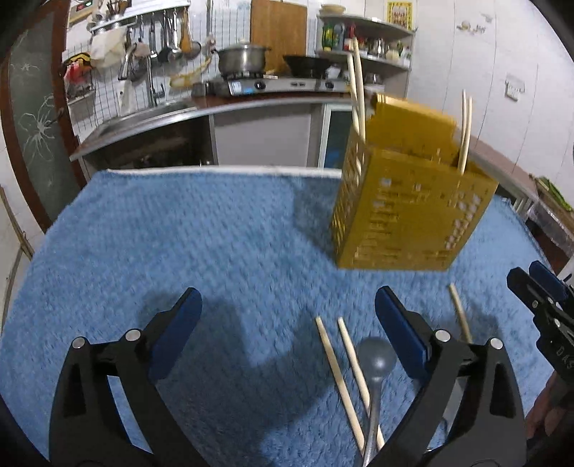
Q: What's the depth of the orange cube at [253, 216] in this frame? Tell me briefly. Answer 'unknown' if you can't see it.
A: unknown
Q: Find a yellow perforated utensil holder. Give the pixel, then the depth in centimetres. Answer 'unknown' if you can't see it.
A: [409, 201], 16.0 cm
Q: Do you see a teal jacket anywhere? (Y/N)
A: N
Q: what is distance between the grey metal spoon at [377, 363] and the spot at pixel [334, 119]
Tell me briefly. Answer 'unknown' if you can't see it.
A: Best guess: 119.1 cm.
